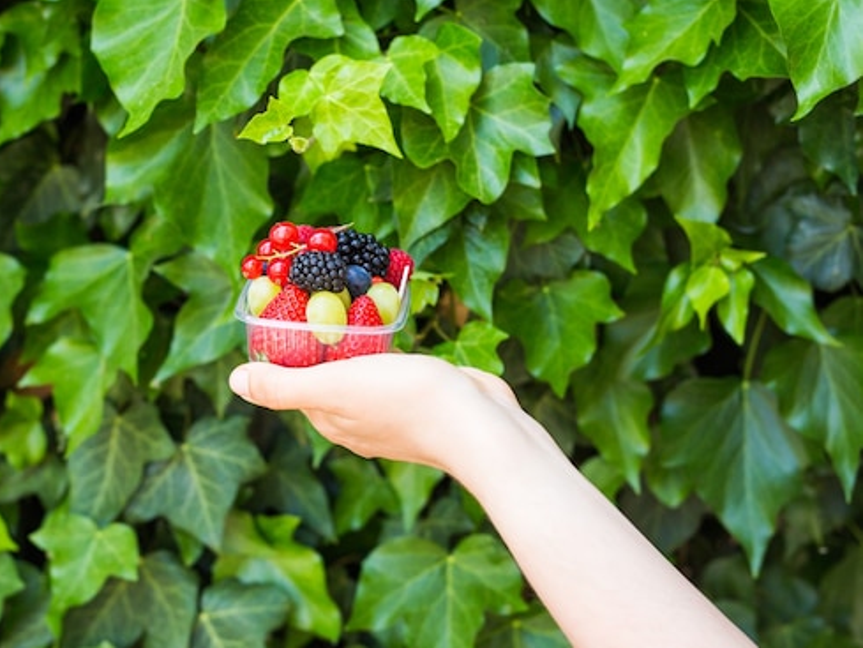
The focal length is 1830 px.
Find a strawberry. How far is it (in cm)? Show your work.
Location: (285, 338)
Edge pixels: (283, 366), (288, 285)
Size in pixels = √((288 - 283)² + (366 - 285)²) = 81 px
Actual size ≈ 3.9 cm
Depth = focal length × actual size / size in pixels = 1830 × 3.9 / 81 = 88.1 cm
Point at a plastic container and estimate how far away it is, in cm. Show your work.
Location: (315, 338)
Edge pixels: (246, 338), (394, 336)
Size in pixels = √((394 - 246)² + (338 - 336)²) = 148 px
Actual size ≈ 7.0 cm
Depth = focal length × actual size / size in pixels = 1830 × 7.0 / 148 = 86.6 cm
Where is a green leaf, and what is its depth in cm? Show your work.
Location: (733, 454)
Edge pixels: (696, 378), (772, 535)
Size in pixels = √((772 - 696)² + (535 - 378)²) = 174 px
Actual size ≈ 11.3 cm
Depth = focal length × actual size / size in pixels = 1830 × 11.3 / 174 = 118.8 cm
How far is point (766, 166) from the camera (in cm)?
115.9
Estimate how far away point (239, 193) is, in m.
1.097
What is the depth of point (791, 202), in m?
1.143
